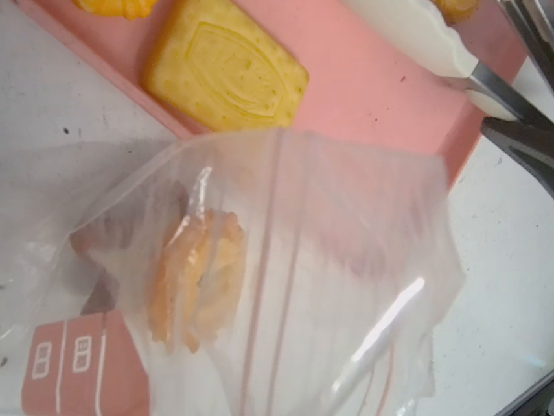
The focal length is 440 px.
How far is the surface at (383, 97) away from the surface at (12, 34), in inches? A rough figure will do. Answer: roughly 6 in
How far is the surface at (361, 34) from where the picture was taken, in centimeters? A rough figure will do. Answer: roughly 18 cm
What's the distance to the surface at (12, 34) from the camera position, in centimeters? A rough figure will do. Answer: roughly 11 cm
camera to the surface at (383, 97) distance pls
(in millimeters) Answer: roughly 201 mm
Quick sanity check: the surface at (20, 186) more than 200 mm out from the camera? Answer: no
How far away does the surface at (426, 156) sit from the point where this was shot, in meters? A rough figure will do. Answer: roughly 0.24 m
